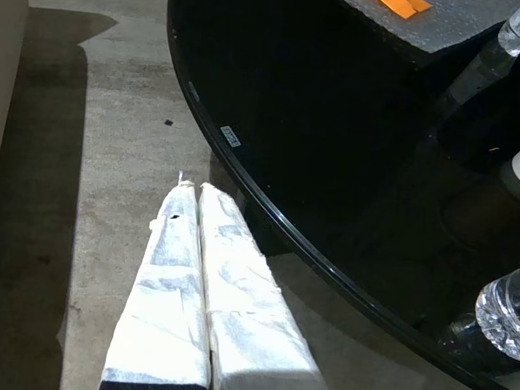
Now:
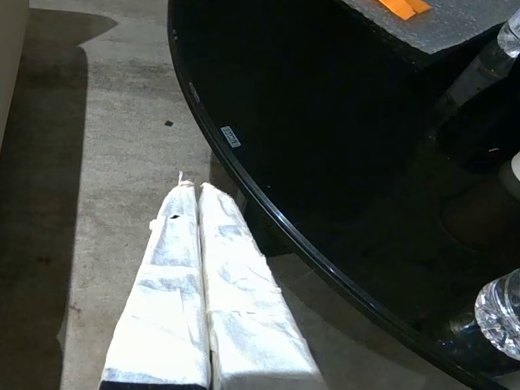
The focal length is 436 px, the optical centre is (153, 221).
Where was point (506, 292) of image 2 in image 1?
[507, 292]
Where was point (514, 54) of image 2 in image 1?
[515, 53]
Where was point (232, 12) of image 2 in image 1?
[232, 11]
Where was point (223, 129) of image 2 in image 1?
[222, 129]
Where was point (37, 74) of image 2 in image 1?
[37, 74]
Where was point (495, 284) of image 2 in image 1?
[496, 284]
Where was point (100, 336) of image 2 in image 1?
[100, 336]
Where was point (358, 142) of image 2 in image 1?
[358, 142]
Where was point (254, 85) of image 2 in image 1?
[254, 84]
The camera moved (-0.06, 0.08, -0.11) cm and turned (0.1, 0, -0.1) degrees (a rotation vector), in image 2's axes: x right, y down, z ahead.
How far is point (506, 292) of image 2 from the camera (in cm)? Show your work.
Same point in image 1: (507, 292)
Lens distortion: small
Corrected for the turn = (507, 292) rotated by (-0.1, 0, 0.1) degrees = (507, 293)
Shift in x = 507 - 506 = 1 px, too small to triangulate
Depth ≈ 30.5 cm
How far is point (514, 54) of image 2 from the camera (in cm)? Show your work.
Same point in image 1: (515, 53)
Lens distortion: small
Corrected for the turn = (515, 53) rotated by (-0.1, 0, 0.1) degrees = (515, 55)
Shift in x = 515 - 514 = 1 px, too small to triangulate
Depth ≈ 50.0 cm
